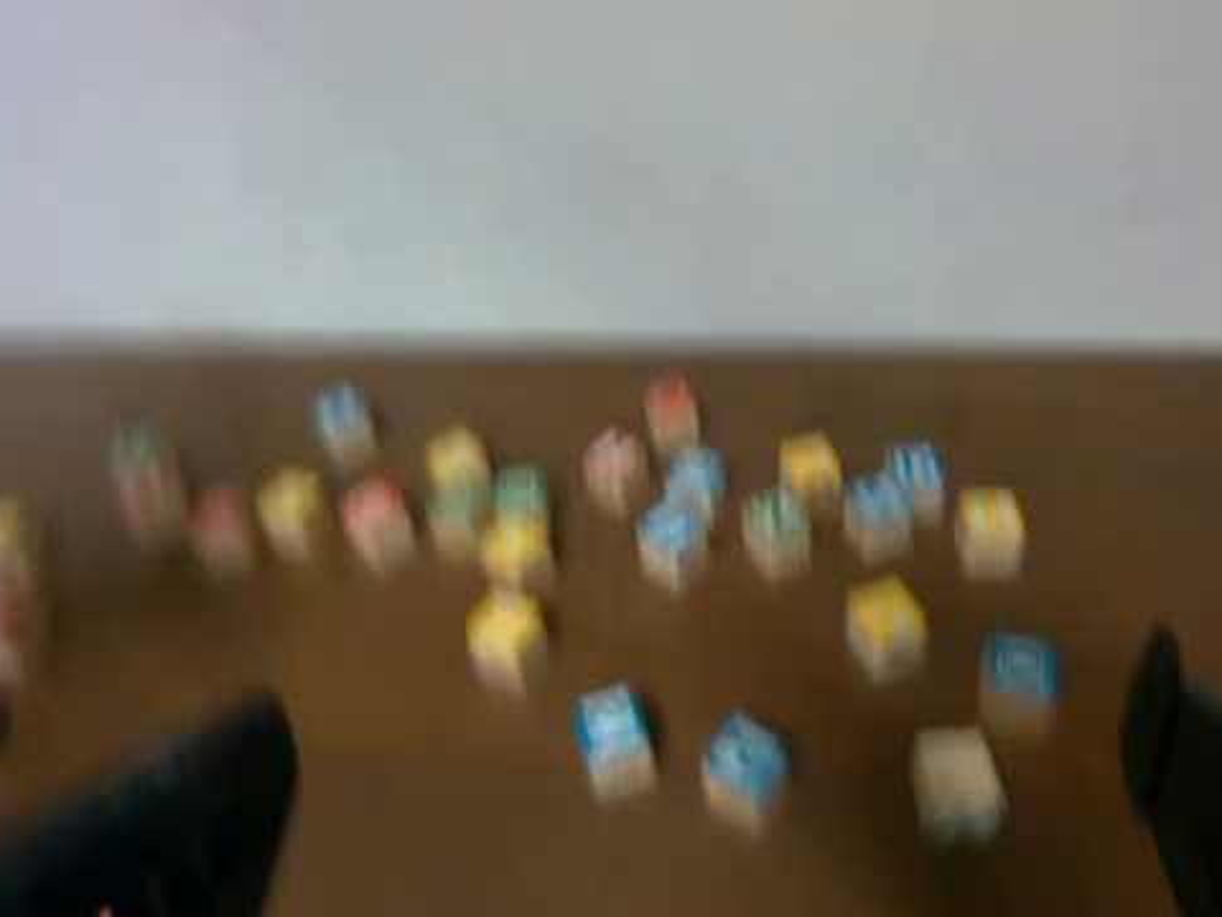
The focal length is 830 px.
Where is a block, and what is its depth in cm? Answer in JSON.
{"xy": [612, 727], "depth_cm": 39.2}
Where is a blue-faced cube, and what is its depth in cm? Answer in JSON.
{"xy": [1019, 663], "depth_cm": 40.4}
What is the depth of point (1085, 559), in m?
0.488
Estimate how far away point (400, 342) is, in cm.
69.3
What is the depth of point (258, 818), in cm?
8.1
